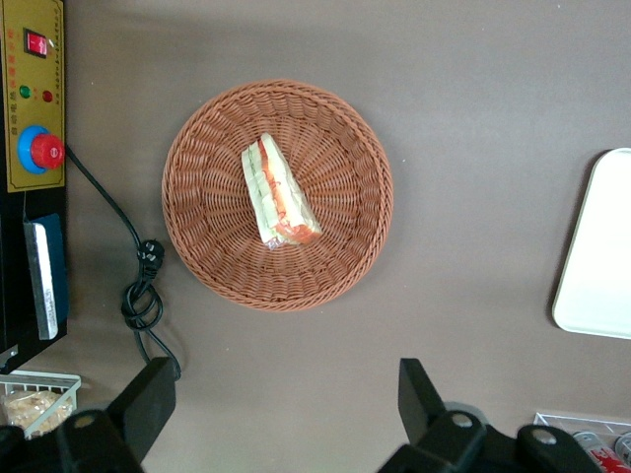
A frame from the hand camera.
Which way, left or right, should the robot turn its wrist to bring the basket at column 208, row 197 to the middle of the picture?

Left.

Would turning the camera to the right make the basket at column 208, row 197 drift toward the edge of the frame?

Yes.

